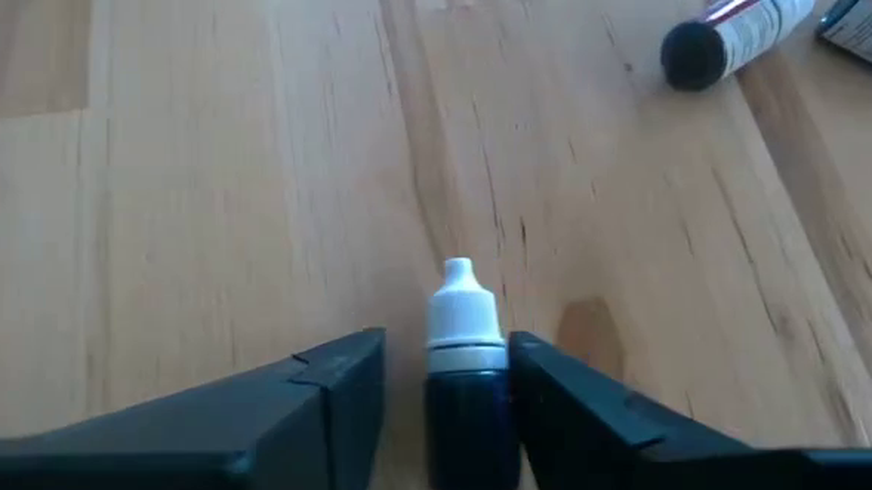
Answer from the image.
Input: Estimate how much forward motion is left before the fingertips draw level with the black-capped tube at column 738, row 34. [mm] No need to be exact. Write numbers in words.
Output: thirty-seven millimetres
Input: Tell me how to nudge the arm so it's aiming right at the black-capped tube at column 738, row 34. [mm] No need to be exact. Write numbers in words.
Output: right: seventy-three millimetres and up: sixty-nine millimetres
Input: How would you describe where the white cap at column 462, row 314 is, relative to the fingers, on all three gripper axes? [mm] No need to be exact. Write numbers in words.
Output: right: zero millimetres, up: fifteen millimetres and back: fourteen millimetres
